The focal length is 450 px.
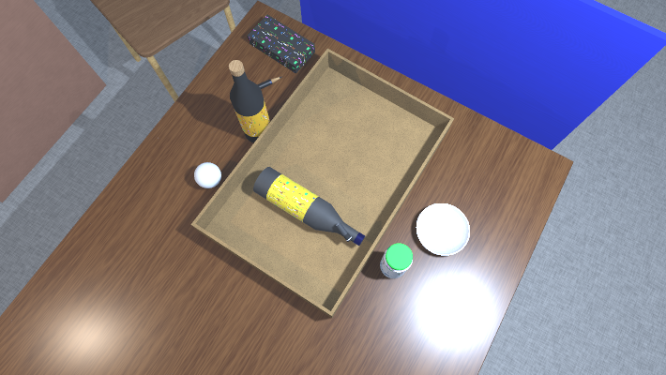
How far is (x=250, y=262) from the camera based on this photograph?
1.060 metres

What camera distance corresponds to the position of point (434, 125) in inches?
49.45

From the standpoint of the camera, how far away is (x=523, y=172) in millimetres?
1216

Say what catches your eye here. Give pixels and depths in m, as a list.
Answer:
- bowl [443,229]: 1.159 m
- box [281,43]: 1.313 m
- jar [396,261]: 1.011 m
- ball [207,175]: 1.148 m

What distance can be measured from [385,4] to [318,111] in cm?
46.7

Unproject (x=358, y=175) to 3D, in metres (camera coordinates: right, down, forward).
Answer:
(0.070, -0.032, 1.212)

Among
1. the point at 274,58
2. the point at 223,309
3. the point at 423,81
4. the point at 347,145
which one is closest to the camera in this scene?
the point at 223,309

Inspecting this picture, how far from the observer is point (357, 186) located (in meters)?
1.202

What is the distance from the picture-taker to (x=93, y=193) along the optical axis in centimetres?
210.6

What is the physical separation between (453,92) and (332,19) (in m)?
0.519

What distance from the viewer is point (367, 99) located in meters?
1.291

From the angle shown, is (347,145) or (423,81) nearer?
(347,145)

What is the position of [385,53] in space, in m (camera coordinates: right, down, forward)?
(0.198, -0.494, 1.677)

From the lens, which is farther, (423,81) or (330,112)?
(423,81)

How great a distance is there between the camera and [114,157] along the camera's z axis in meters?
2.166

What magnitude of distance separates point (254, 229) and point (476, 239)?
0.574m

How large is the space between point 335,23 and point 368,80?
21.09 inches

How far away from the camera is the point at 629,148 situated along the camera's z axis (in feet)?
7.143
